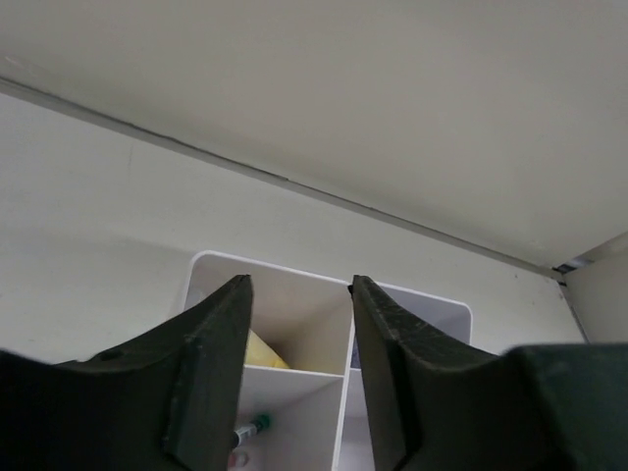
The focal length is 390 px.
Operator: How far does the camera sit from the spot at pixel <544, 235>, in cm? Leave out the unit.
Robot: 59.0
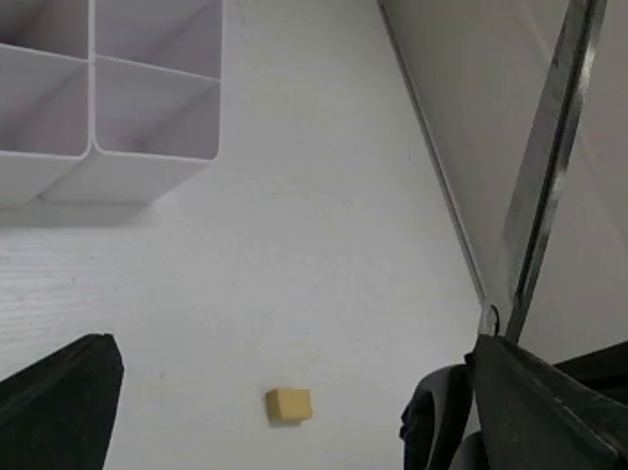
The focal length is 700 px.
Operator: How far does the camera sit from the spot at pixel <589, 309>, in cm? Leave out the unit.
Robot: 78.5
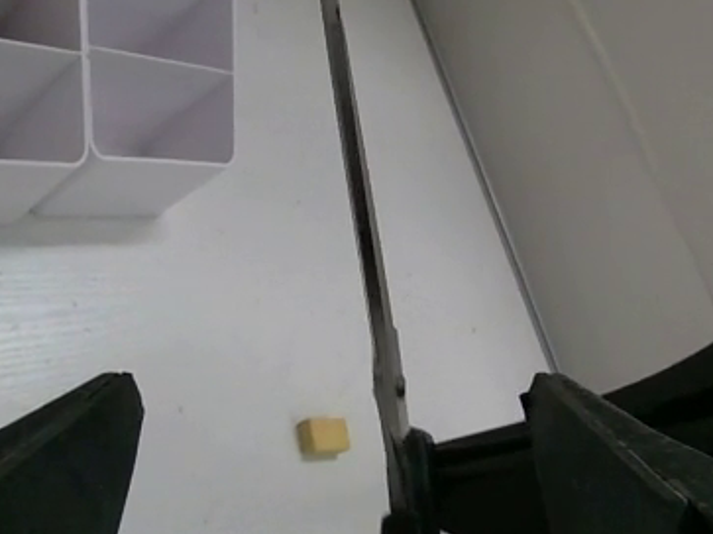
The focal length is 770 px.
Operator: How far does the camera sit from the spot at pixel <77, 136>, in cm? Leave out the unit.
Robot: 36.7
